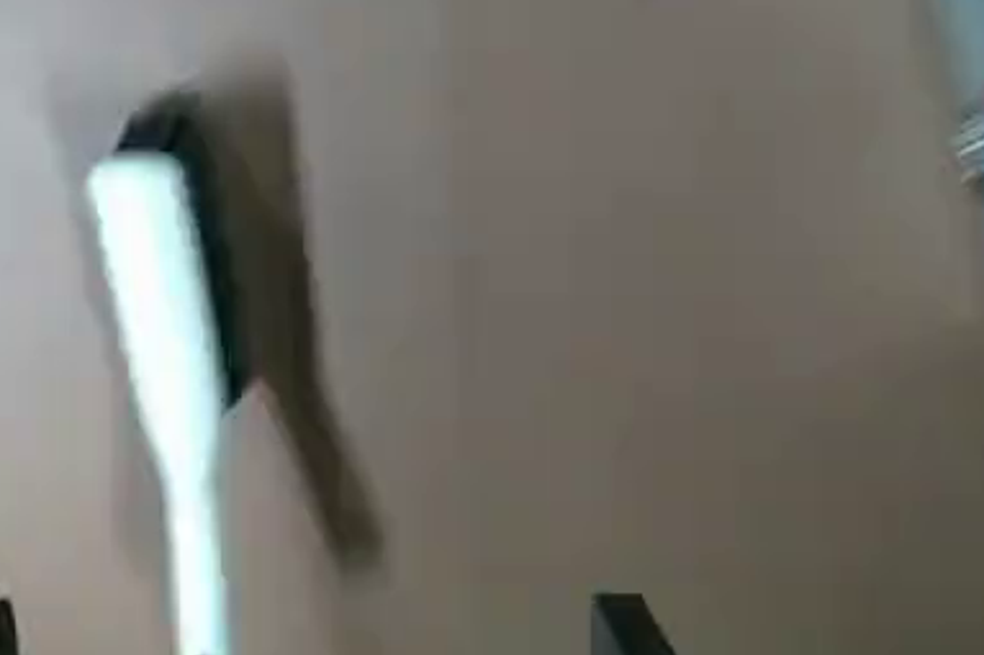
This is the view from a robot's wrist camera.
In image terms, is the long white plastic brush at 150,191 left of the end effector? Return a boolean. -> true
What is the distance between the camera and the long white plastic brush at 150,191? -> approx. 41.4 centimetres
